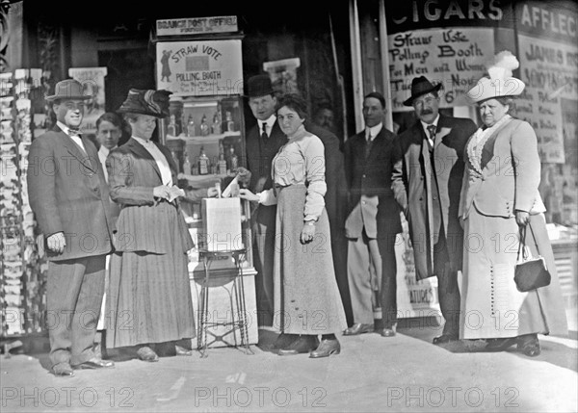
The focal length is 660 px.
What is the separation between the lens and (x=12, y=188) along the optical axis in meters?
4.73

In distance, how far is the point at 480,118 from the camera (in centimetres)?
475

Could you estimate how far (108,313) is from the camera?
15.2 feet

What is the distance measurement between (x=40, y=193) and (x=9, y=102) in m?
0.75

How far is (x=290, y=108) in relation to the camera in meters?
4.71

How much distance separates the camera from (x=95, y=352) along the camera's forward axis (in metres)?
4.64

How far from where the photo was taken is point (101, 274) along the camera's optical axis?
4.62 metres

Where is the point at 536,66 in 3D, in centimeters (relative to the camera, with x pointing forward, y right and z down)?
(495, 185, -105)

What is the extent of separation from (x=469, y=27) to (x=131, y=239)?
289 centimetres

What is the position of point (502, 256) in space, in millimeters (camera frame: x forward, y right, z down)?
(4695, 1515, 356)

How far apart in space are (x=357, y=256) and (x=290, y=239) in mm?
517

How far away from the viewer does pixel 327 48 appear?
473cm

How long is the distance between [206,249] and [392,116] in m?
1.64

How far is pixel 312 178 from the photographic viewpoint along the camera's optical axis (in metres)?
4.59

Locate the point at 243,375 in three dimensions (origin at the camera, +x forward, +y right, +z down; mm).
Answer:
(4598, -318, 1178)

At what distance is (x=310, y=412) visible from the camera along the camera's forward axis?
4488 millimetres

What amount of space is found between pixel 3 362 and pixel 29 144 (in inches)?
62.4

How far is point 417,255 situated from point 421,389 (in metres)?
0.94
